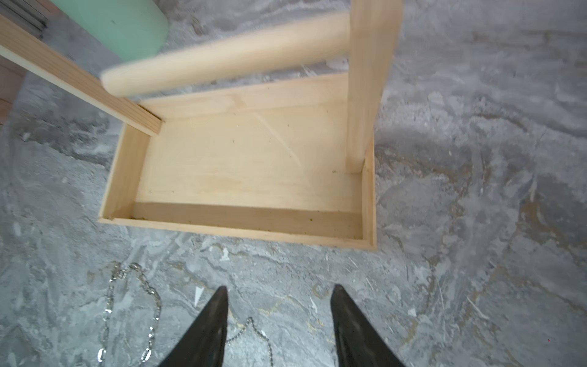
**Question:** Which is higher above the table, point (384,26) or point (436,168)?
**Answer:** Point (384,26) is higher.

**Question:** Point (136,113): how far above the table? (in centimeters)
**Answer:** Its height is 4 cm.

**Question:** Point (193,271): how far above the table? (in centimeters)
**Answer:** Its height is 0 cm.

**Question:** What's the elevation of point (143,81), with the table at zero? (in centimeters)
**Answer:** It's 15 cm up.

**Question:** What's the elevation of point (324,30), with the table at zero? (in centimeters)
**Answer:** Its height is 15 cm.

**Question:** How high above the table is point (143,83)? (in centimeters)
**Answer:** It's 15 cm up.

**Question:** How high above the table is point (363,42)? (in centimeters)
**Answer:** It's 15 cm up.

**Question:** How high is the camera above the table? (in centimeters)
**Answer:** The camera is at 22 cm.

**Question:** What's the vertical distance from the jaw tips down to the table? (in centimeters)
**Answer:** I'd estimate 12 cm.

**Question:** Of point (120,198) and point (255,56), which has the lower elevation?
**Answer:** It's point (120,198).

